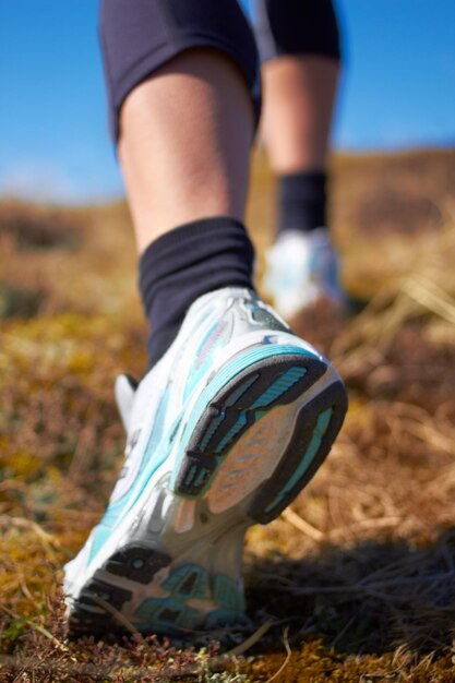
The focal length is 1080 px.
What's the camera depth reading for the white running shoe at <205, 468>?
669 mm
Please report the distance between the lens and the shoe upper at <179, 399>.
699 mm
How far away from the viewer does the spot at pixel <276, 447> sit?
680 mm
Give the 3D distance separating the shoe sole at <223, 491> and the white running shoe at <205, 468>.
28 mm
what is distance between the shoe upper at <179, 399> and the black sock at <190, 273>
103 mm
How far is the spot at pixel <182, 111> from me, looking through this camera?
753 mm
If I'm looking through this camera, how far away is the shoe sole at <223, 491>?
689 mm
